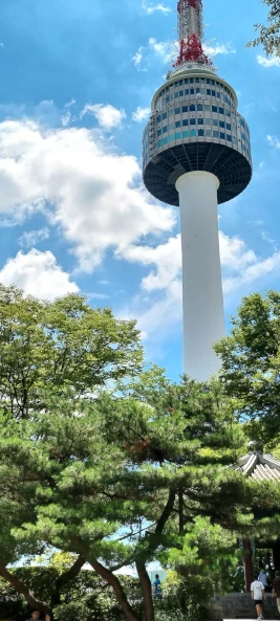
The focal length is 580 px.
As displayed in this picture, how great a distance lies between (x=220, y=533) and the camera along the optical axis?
10.7 meters

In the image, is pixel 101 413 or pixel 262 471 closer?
pixel 101 413

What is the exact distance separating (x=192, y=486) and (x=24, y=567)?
707 cm

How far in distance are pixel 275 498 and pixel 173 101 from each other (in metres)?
51.3

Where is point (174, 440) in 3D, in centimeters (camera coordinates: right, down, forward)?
(68, 255, 1160)

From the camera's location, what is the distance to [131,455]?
12193mm

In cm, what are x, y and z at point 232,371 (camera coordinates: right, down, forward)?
(325, 213, 2058)

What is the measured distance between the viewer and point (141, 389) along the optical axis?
12.6 meters

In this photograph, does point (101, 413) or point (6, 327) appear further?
point (6, 327)

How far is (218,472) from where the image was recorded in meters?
11.4

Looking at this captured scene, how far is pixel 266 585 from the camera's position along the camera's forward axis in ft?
63.7

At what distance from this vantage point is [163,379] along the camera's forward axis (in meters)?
12.9

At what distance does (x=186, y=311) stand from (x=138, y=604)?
39152mm

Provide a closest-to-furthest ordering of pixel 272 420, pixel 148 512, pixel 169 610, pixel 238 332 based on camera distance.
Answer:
1. pixel 148 512
2. pixel 169 610
3. pixel 272 420
4. pixel 238 332

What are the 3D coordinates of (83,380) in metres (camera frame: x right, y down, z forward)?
(-2.07, 2.55, 21.31)

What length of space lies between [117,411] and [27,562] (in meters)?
4.72

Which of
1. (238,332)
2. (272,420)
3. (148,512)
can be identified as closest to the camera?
(148,512)

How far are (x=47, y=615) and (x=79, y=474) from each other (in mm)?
4392

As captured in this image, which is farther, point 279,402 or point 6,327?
point 6,327

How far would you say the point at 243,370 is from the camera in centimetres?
2012

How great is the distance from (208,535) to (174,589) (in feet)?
14.3

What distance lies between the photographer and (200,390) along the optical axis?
13.1 metres

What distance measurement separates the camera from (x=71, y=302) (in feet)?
77.1
